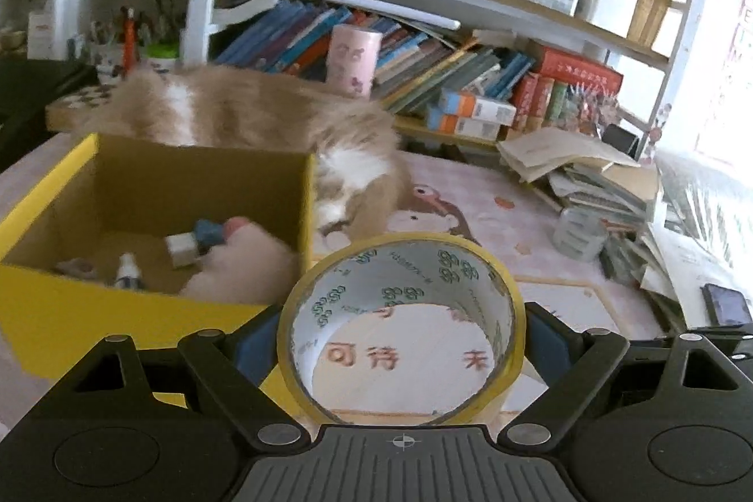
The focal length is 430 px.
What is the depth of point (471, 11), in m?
0.838
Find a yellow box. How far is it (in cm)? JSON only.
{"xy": [114, 195], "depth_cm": 36.6}
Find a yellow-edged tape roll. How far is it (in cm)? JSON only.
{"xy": [409, 266], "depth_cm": 15.6}
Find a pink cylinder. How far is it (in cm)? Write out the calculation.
Pixel: (352, 48)
Edges: (327, 54), (375, 65)
Size in the image = √((375 − 327)² + (65 − 54)²) = 49 px
Real size ≈ 8.7 cm
Depth = focal length × real size / size in the image = 430 × 8.7 / 49 = 76.3 cm
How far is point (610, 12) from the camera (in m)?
0.677
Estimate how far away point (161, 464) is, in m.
0.047
